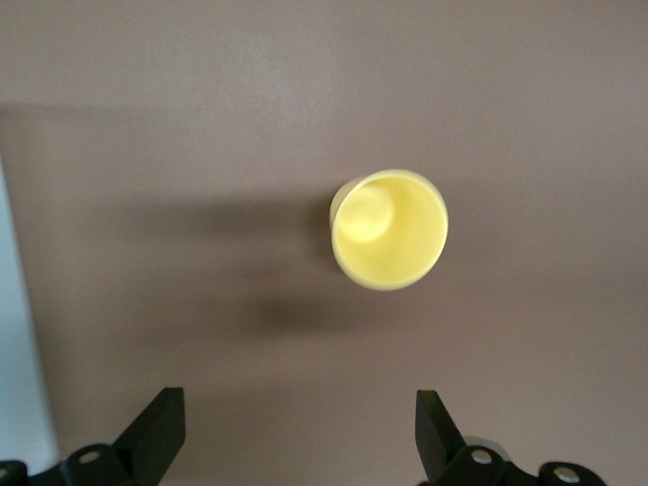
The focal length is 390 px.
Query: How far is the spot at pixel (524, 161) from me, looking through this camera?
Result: Close to 336 mm.
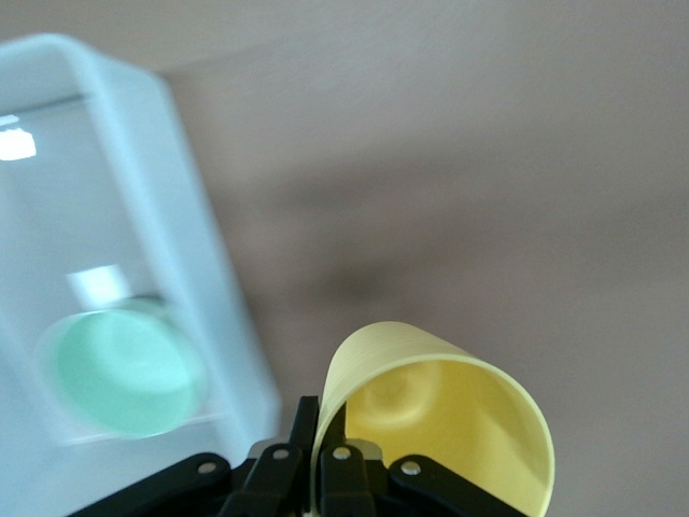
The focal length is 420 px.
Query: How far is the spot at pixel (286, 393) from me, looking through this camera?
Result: Close to 389 mm.
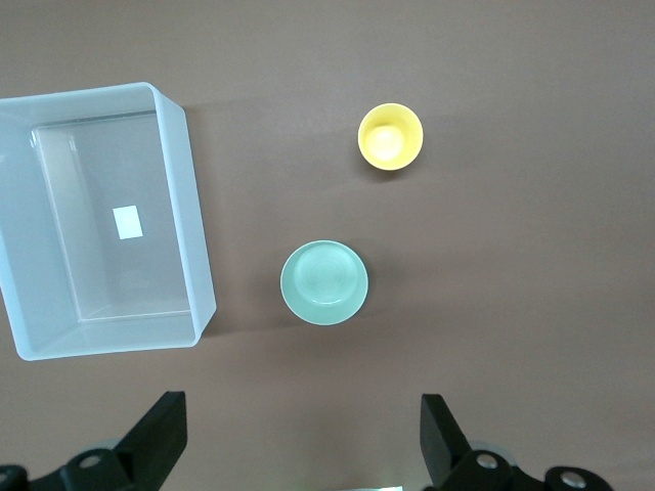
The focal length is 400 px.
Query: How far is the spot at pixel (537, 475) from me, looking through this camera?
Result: Close to 648 mm.
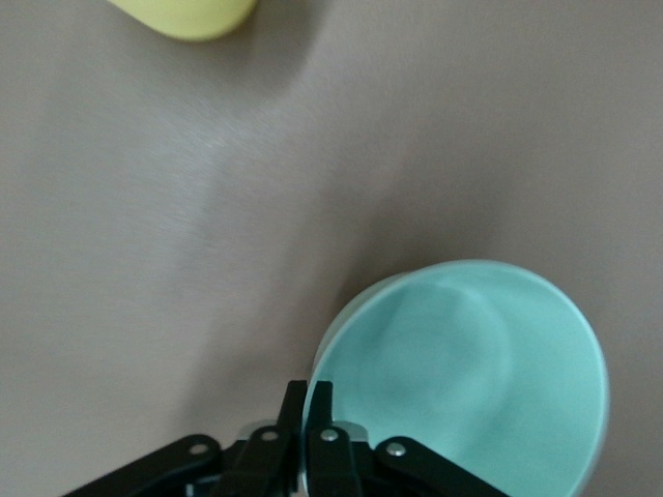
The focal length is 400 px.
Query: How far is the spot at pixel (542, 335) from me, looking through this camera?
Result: Close to 164 mm.
